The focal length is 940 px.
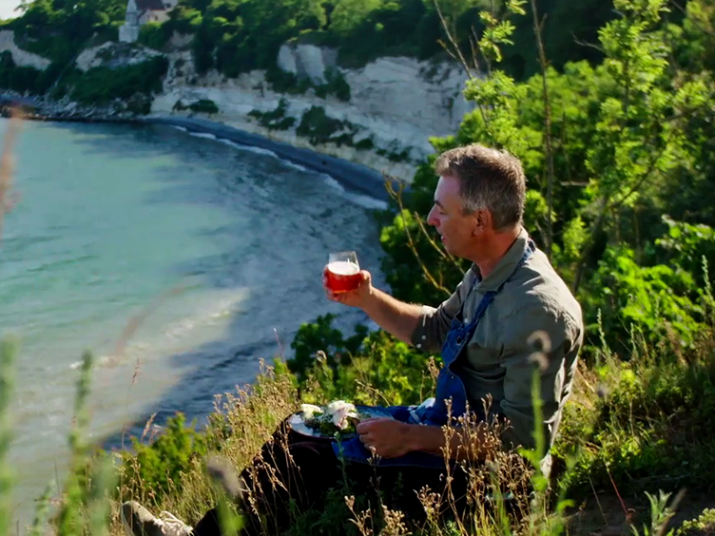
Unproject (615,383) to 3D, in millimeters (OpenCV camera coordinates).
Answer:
(1182, 534, 4568)

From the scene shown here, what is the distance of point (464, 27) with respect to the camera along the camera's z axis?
4029 cm

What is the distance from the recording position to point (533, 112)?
15.4 meters

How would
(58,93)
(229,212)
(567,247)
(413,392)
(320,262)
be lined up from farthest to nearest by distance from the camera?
1. (58,93)
2. (229,212)
3. (320,262)
4. (567,247)
5. (413,392)

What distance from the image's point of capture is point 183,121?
6397cm

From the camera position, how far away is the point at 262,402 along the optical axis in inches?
196

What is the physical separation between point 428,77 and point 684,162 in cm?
3184

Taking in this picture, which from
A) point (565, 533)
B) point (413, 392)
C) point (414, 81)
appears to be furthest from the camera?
point (414, 81)

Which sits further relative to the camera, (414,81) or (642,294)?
(414,81)

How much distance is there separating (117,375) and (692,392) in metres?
16.3

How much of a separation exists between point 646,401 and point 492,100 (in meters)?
4.15

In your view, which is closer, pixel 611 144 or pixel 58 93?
pixel 611 144

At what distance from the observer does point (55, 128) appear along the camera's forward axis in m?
64.0

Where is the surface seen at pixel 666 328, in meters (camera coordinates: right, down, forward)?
(1.71, 0.34, 5.56)

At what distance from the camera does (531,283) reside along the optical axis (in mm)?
3142

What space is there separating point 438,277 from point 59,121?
197ft

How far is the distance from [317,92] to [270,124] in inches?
162

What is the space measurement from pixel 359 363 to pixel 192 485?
3.92 m

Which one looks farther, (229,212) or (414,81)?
(414,81)

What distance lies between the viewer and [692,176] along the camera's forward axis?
14301 millimetres

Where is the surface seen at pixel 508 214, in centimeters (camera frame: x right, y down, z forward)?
(50, -18, 326)

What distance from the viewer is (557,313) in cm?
309

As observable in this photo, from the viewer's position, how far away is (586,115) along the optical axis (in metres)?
15.6
